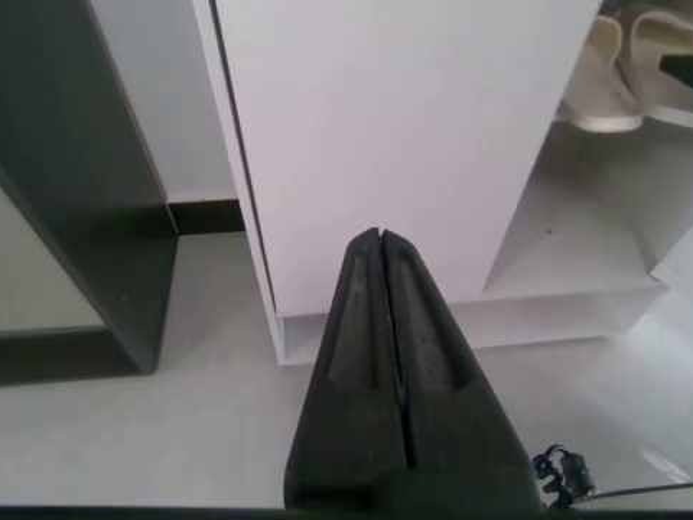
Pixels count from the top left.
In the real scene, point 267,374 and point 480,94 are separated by 0.357 metres, point to point.
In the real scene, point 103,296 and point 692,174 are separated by 0.502 metres, point to point.
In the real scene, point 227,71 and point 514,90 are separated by 0.157 metres, point to point.
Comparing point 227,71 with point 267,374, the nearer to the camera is point 227,71.
